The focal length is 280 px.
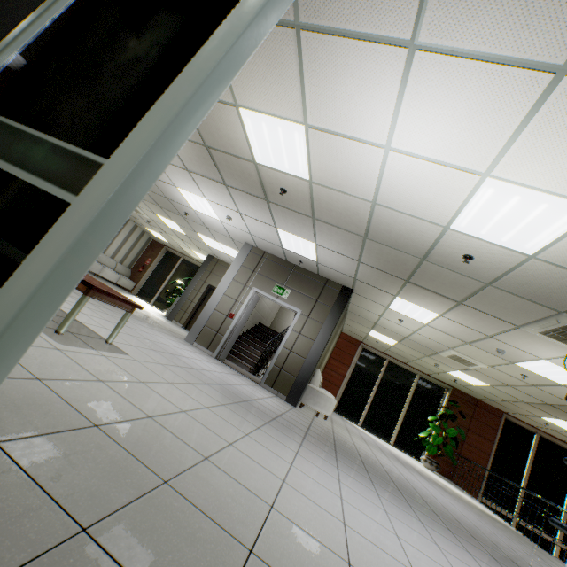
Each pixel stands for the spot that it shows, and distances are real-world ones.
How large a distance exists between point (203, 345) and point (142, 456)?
635 cm

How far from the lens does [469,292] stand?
4836mm

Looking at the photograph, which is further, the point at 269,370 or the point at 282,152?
the point at 269,370

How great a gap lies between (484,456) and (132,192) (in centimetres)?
1478

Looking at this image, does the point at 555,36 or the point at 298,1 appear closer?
the point at 555,36

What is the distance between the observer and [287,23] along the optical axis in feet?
8.15

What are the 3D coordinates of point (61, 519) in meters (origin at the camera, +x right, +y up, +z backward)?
(-0.72, -0.76, -0.91)

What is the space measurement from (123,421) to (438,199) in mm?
3750

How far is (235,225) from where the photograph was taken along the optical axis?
7.66 meters

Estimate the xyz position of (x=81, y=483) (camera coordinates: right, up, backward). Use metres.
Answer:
(-0.78, -0.77, -1.10)

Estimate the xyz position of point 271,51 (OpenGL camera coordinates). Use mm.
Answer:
(-117, 2266, -2773)

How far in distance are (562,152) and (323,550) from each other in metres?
3.34

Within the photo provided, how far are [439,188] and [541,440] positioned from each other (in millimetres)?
13376

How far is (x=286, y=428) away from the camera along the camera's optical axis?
4.02 metres

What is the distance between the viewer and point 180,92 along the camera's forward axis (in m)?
0.65

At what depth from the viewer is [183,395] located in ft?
9.50

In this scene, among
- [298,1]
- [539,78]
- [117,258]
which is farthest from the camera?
[117,258]

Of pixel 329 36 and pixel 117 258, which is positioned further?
pixel 117 258

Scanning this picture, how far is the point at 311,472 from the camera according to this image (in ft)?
8.95

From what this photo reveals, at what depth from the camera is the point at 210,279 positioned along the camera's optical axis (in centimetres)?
1221

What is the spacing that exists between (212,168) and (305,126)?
2660 mm

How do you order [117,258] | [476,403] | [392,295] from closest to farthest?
[392,295], [476,403], [117,258]

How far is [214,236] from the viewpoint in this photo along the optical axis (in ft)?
31.8
